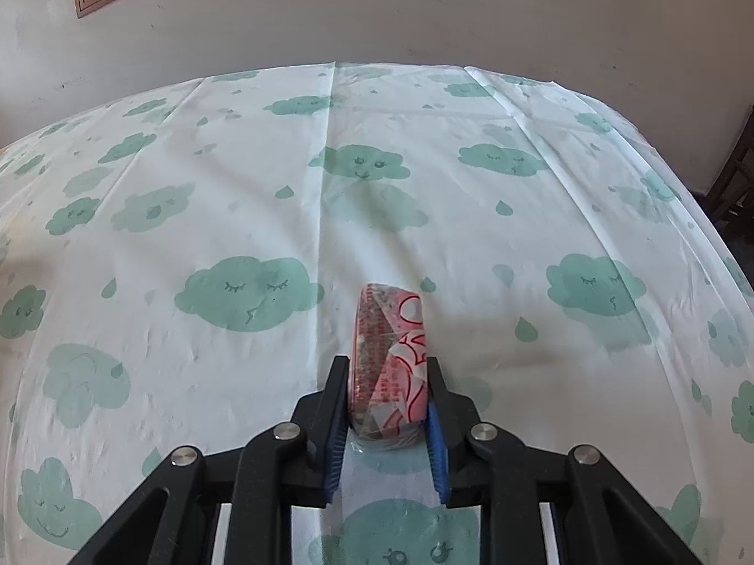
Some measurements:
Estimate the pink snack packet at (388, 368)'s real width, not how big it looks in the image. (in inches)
Just about 0.9in.
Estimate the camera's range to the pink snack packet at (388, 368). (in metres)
About 0.098m.
